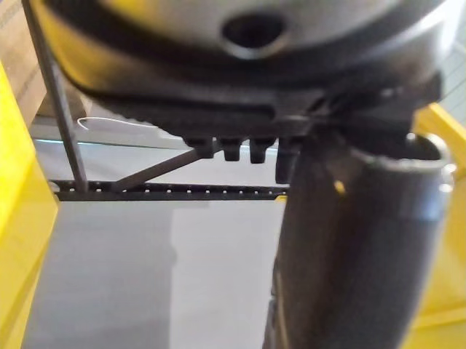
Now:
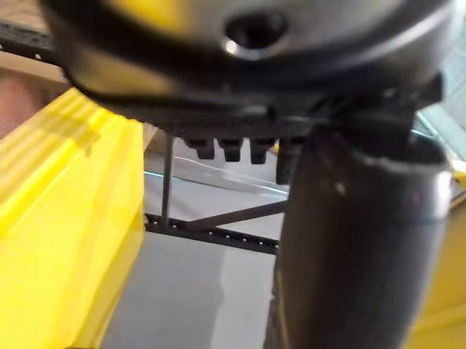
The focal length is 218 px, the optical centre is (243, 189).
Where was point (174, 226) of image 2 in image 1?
[98, 190]
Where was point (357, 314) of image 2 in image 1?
on the gripper
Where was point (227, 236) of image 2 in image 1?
[168, 191]
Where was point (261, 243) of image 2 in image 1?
[208, 191]
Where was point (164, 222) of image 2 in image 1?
[81, 187]
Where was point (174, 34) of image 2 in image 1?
moved
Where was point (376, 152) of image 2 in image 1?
on the gripper
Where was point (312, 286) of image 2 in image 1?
on the gripper
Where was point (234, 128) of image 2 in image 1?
on the gripper
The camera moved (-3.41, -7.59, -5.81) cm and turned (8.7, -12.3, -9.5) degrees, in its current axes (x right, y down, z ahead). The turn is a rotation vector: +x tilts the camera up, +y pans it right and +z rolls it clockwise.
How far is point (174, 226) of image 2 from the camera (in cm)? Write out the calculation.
In image 1: (98, 190)
Lens distortion: small
Without the rotation = (98, 190) rotated by (-8.7, 12.3, 9.5) degrees = (156, 203)
Parallax in y = 203 - 226 = -23 px
Pixels from centre = 203 - 189 = 14 px
Depth = (focal length × move down - pixels from centre × move ahead) / parallax = (218 × (-7.59) - 14 × (-5.81)) / (-23) = (-1654.62 - (-81.34)) / (-23) = -1573.28 / (-23) = 68.4 cm
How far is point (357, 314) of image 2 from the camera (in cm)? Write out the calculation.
In image 1: it moves with the camera, so can't triangulate
Estimated depth ≈ 4.9 cm
